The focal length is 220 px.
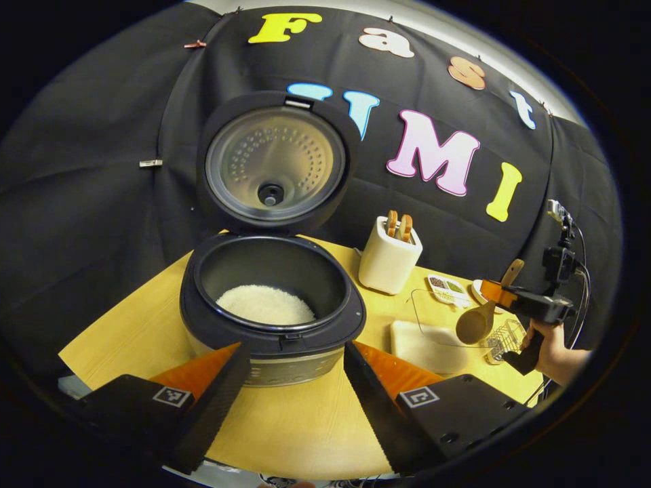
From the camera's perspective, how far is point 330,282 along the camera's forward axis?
0.322 metres

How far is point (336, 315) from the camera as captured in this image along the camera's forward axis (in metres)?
0.225

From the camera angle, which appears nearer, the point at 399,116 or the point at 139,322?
the point at 139,322

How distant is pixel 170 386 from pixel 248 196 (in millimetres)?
303

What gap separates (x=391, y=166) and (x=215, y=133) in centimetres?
63.2

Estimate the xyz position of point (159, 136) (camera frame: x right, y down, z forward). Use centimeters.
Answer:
(-62.8, -49.8, 56.4)

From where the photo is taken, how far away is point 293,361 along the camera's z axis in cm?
17.9

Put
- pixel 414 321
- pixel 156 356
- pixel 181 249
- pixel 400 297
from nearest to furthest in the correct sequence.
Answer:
pixel 156 356 < pixel 414 321 < pixel 400 297 < pixel 181 249

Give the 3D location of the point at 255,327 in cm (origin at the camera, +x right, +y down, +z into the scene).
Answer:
(-6.2, 8.8, 17.8)

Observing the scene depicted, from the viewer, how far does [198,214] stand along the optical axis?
78.0 centimetres

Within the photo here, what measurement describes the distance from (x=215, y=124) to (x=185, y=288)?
0.225 meters

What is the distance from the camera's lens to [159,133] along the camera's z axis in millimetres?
557

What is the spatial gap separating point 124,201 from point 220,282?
632mm

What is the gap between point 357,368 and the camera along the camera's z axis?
11.0cm

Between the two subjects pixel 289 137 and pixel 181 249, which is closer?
pixel 289 137

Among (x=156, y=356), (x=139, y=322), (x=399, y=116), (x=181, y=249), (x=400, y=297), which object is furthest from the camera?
(x=181, y=249)

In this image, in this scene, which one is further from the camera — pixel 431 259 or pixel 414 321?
pixel 431 259

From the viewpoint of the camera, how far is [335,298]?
0.296m

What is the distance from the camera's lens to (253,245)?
33.5 cm

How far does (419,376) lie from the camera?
0.087 metres

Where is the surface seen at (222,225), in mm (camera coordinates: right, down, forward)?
(-164, -35, 317)

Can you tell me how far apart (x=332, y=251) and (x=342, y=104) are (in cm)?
58.8

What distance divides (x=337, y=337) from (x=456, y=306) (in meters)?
0.533
